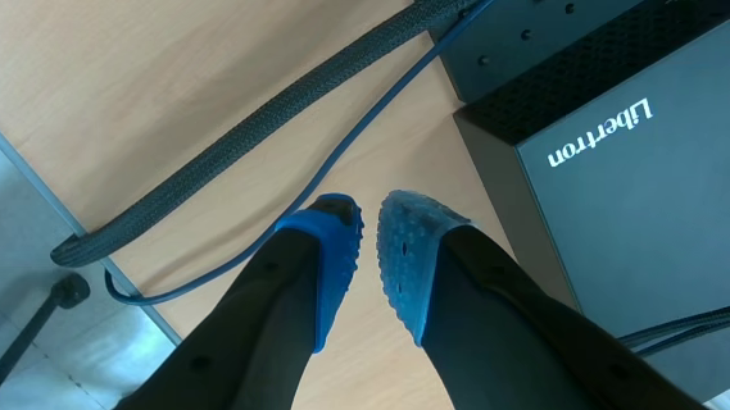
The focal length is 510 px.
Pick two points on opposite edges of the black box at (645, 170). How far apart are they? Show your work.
Physical size ≈ 19.1 cm
Endpoints: (586, 37), (707, 310)
Size in the image = √((707 - 586)² + (310 - 37)²) = 299 px
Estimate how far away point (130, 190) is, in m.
0.304
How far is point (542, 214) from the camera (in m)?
0.273
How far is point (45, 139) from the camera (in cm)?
28.6
